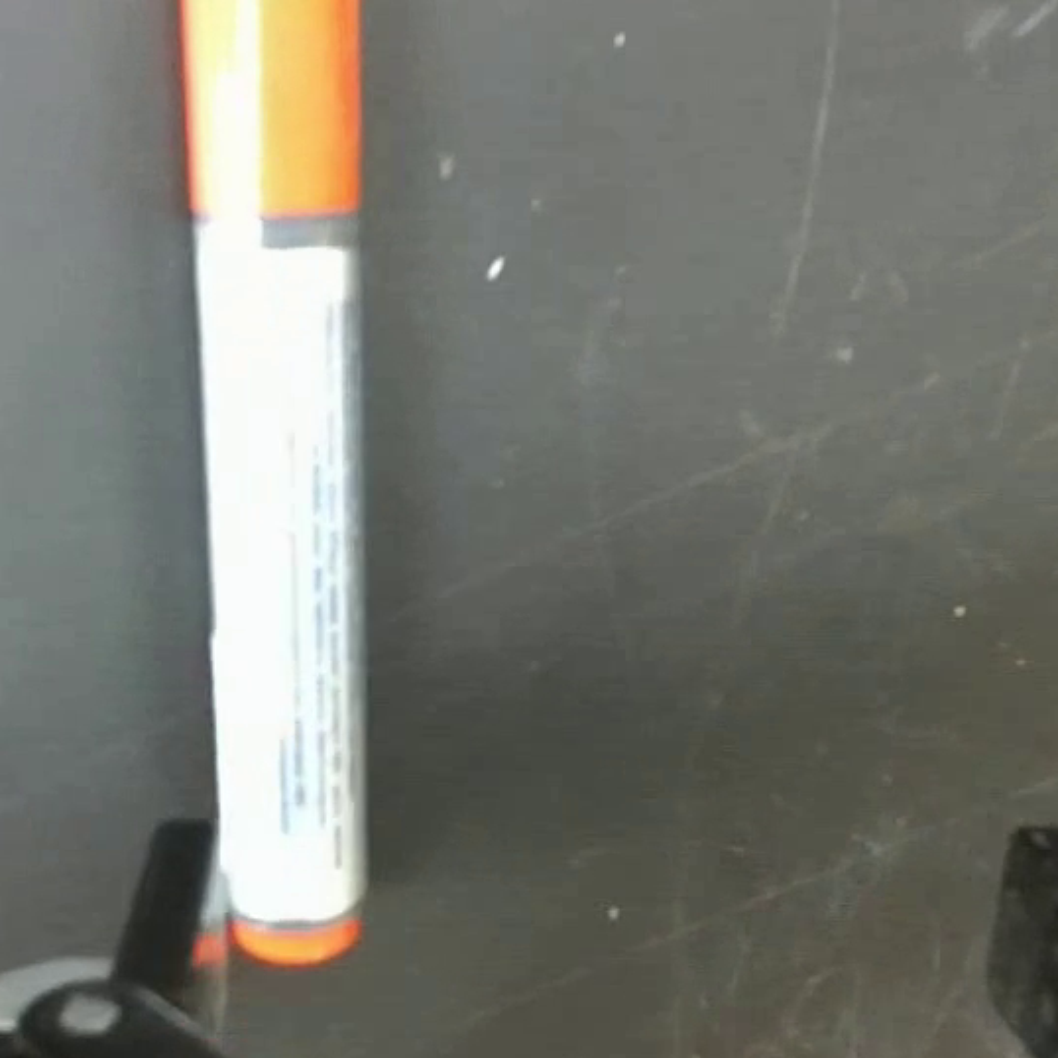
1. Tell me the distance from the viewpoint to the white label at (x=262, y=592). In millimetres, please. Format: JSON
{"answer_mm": 167}
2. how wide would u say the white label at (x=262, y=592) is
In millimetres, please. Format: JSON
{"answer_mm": 17}
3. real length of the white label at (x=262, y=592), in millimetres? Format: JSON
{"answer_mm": 81}
